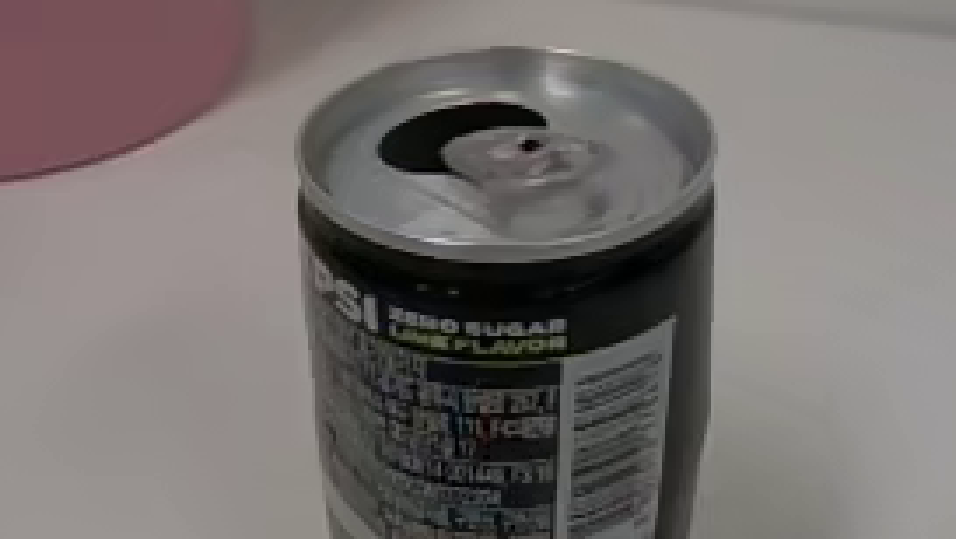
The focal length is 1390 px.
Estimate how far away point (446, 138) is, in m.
0.180
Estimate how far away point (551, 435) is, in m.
0.169
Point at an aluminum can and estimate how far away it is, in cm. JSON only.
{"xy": [499, 428], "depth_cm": 16.8}
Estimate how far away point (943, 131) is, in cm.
36.4
